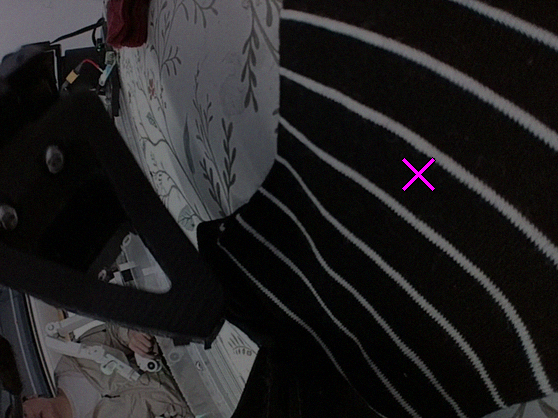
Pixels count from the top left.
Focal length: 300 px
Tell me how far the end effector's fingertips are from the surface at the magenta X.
77mm.
